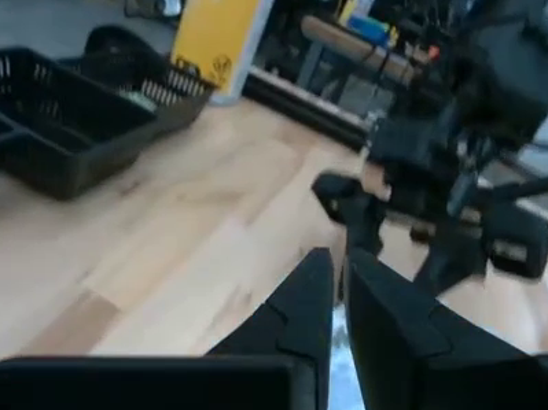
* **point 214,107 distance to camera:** 618 millimetres
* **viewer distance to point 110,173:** 372 millimetres
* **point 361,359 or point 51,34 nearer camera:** Point 361,359
